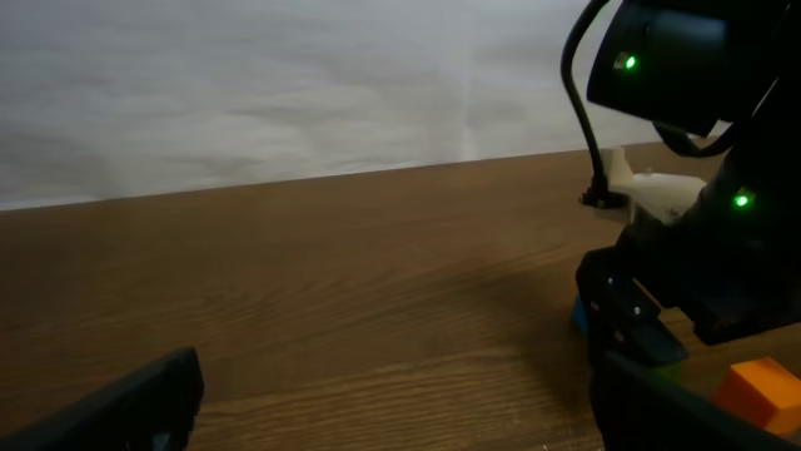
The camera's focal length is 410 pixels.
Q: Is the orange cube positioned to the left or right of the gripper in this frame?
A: That's right.
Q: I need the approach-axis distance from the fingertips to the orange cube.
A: Something like 95 mm.
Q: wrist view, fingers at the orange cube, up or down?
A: Direction: down.
